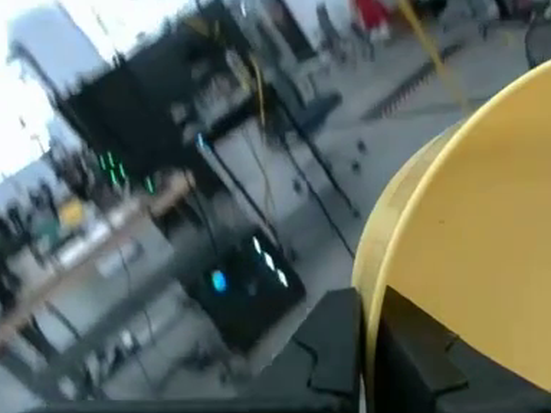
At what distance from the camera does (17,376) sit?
215.7 cm

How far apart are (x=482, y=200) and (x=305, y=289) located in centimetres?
235.2

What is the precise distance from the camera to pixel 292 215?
10.787ft

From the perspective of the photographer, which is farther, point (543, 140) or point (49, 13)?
point (49, 13)

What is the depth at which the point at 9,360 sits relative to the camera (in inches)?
85.47

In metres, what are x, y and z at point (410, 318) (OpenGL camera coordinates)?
(0.024, -0.020, -0.081)

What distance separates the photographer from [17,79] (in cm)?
290.0

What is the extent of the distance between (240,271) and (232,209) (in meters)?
0.46

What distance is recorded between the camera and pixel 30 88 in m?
2.92

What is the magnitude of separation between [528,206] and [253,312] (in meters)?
2.27

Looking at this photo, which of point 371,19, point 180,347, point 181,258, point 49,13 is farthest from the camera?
point 371,19

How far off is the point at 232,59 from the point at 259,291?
121.0 centimetres

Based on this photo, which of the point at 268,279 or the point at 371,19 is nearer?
the point at 268,279

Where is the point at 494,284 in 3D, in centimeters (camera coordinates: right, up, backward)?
(6.3, -2.2, -12.9)

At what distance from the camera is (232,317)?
2296mm

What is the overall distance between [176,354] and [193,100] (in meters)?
1.43

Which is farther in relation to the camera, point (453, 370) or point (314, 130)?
point (314, 130)

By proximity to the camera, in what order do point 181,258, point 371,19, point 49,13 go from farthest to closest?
point 371,19 → point 49,13 → point 181,258

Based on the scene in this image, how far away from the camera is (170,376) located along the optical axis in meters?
2.53

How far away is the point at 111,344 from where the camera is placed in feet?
8.32

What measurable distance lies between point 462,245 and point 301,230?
291.8 centimetres

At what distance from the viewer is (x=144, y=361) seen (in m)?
2.72

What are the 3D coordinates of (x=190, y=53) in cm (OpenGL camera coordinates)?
(-44.3, 80.4, -250.6)
